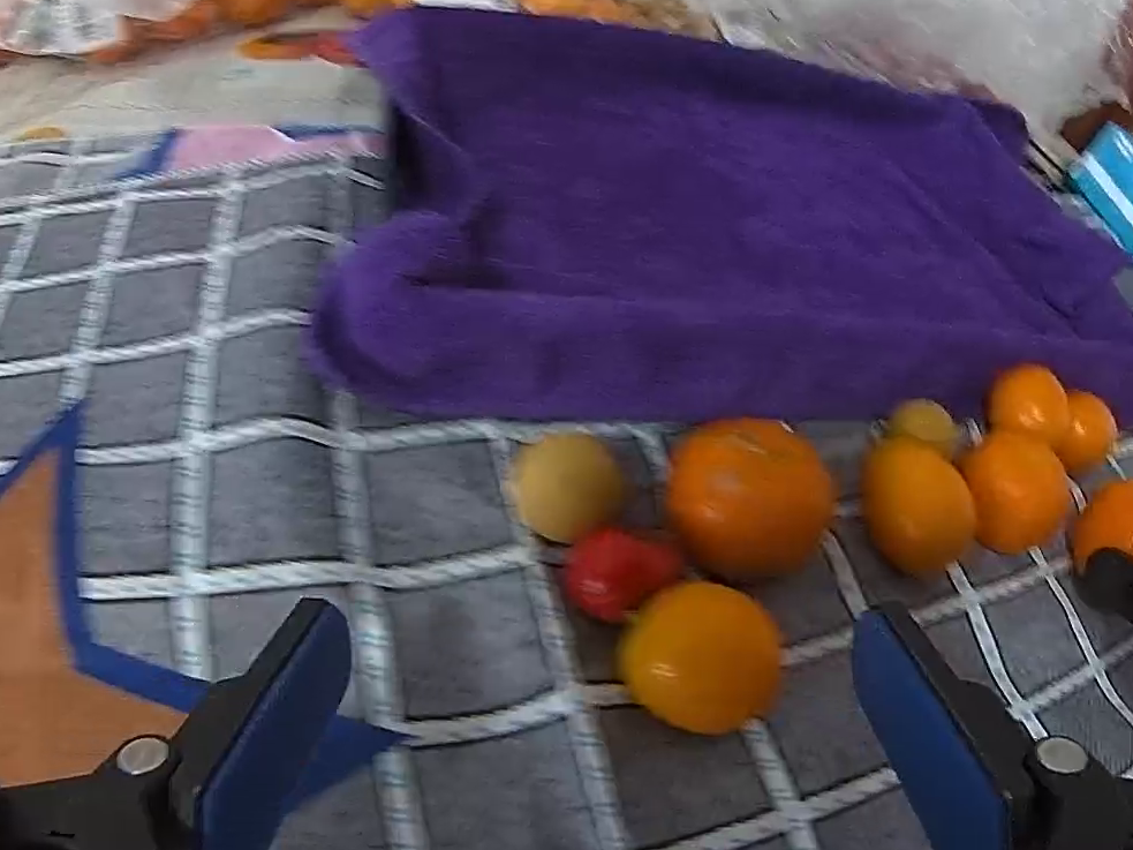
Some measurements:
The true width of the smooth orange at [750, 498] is 1.6 inches.
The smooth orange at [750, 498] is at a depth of 6.3 inches.
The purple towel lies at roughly 9.9 inches from the camera.
